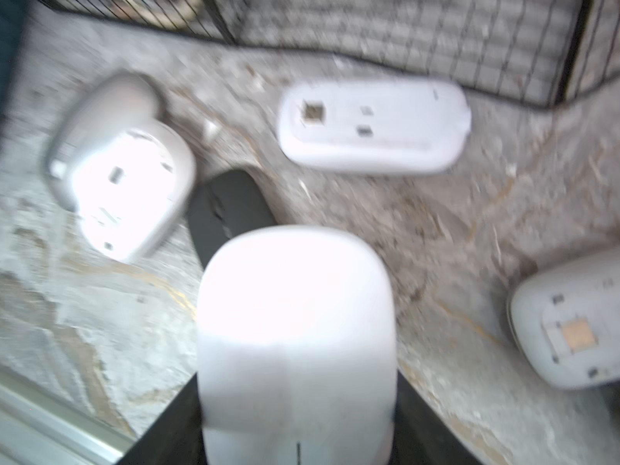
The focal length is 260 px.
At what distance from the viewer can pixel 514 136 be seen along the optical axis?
0.553 ft

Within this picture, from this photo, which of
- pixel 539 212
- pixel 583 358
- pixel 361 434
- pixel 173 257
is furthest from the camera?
pixel 173 257

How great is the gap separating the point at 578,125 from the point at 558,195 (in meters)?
0.041

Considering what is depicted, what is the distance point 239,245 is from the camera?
7.3 cm

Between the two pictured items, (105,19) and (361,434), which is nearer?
(361,434)

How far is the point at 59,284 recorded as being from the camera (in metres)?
0.209

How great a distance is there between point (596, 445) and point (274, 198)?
23.6 cm

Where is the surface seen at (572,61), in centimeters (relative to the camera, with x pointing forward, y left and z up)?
(16.4, -16.1, 9.8)

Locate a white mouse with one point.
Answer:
(296, 322)

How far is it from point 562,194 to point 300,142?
6.43 inches

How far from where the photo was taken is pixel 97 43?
0.215m

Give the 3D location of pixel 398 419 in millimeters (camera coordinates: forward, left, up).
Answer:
(64, -21, -42)

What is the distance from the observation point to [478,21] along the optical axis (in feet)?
0.570

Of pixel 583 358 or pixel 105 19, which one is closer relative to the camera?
pixel 583 358

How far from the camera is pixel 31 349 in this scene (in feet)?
0.687

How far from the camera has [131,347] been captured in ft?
0.647

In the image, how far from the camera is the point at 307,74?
0.188 metres

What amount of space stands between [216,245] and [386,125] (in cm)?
12.5
